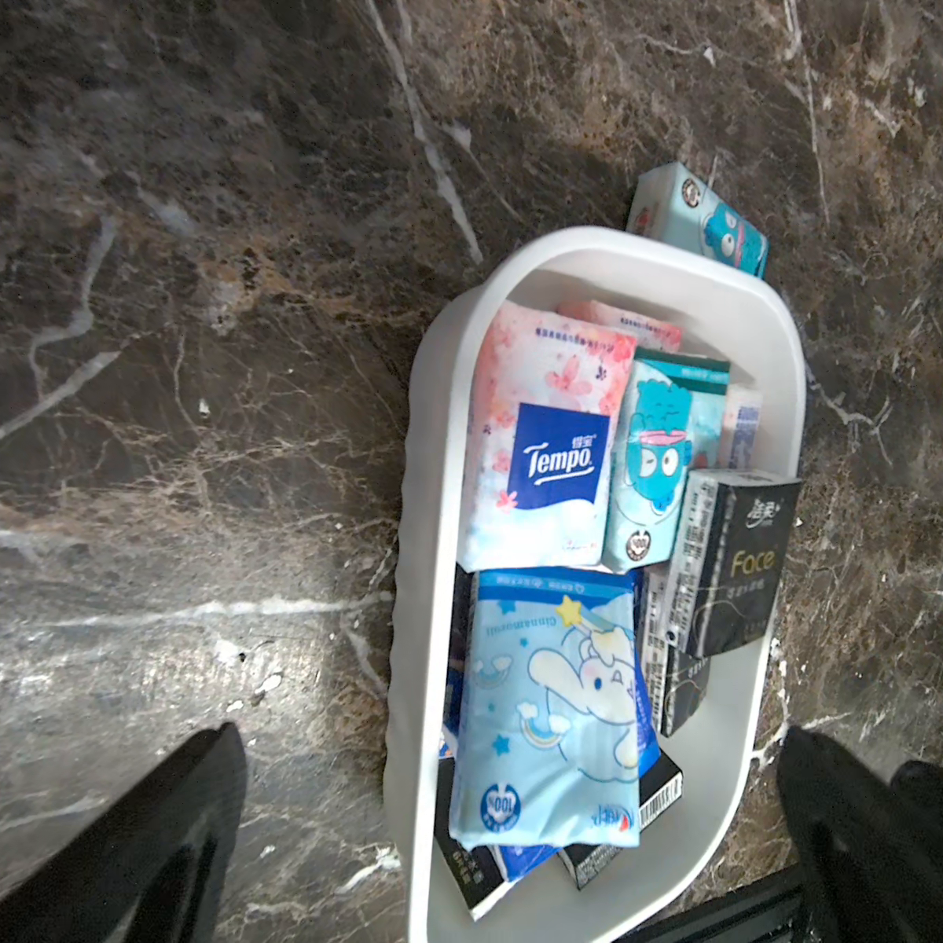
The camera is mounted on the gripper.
(1) From the wrist camera's view, on which side of the gripper, right or left, could another object sit while sharing the teal cartoon pack located at x=675, y=394's side?
Solution: right
(2) If the teal cartoon pack located at x=675, y=394 were nudged away from the picture's centre line, which way would it travel, right or left?
Solution: right
